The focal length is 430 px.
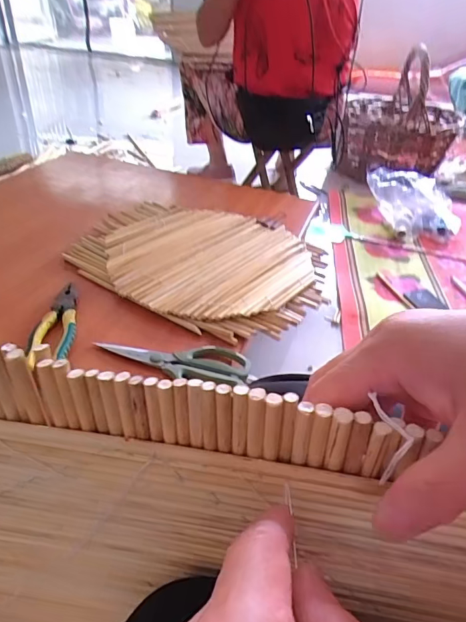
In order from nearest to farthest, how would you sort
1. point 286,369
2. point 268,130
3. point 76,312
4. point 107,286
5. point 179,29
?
point 76,312, point 107,286, point 286,369, point 268,130, point 179,29

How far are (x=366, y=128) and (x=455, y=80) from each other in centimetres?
102.0

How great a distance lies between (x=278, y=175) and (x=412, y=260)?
0.56 m

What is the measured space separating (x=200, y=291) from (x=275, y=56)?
74.8cm

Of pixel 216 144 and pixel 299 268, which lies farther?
pixel 216 144

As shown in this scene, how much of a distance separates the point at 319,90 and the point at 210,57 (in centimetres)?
34.1

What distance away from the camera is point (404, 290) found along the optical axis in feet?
3.68

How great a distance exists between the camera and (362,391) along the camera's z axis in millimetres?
177

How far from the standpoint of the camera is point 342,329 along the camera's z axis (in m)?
0.98

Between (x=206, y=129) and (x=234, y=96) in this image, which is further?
(x=206, y=129)

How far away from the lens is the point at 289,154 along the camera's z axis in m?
1.36

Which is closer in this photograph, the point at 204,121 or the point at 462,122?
the point at 204,121

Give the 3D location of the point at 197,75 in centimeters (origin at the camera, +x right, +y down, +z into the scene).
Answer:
(-10.6, -70.4, 128.6)

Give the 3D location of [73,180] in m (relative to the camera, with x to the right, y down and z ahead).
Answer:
(-0.351, -0.288, 0.946)

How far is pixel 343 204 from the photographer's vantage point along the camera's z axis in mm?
1474

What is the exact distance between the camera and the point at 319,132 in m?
1.22

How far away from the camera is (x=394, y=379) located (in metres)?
0.17

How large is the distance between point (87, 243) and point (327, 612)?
27.28 inches

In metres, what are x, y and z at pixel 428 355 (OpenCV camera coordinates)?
(0.075, 0.017, 0.164)

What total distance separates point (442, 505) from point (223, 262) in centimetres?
59.1

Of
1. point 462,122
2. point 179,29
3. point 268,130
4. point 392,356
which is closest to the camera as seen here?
point 392,356

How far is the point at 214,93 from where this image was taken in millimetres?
1274

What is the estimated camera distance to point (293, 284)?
0.68 m
